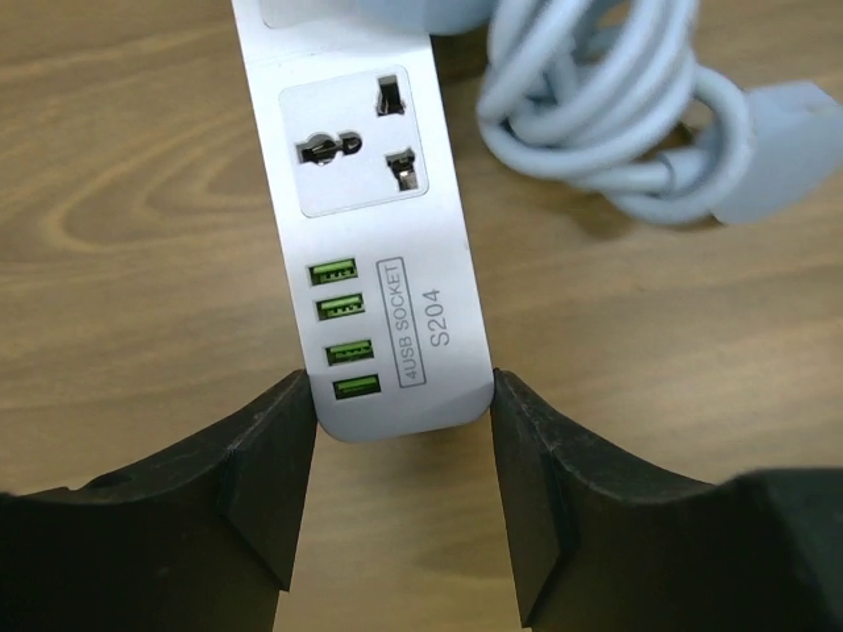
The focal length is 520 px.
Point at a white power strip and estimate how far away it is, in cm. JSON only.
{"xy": [347, 99], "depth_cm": 12.9}
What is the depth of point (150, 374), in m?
0.185
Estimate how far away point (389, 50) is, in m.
0.127
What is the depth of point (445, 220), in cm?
13.1
